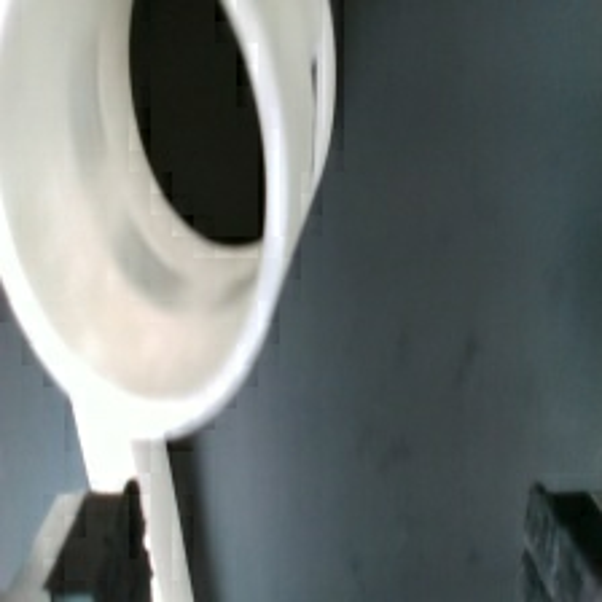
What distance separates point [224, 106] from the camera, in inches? About 7.0 inches.
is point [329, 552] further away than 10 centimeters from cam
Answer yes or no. Yes.
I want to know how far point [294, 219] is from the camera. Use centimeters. About 8.9 centimeters.
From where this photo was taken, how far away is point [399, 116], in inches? About 7.0 inches.
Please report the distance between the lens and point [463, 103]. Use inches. About 6.9 inches.
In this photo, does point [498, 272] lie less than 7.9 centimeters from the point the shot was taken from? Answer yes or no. No.
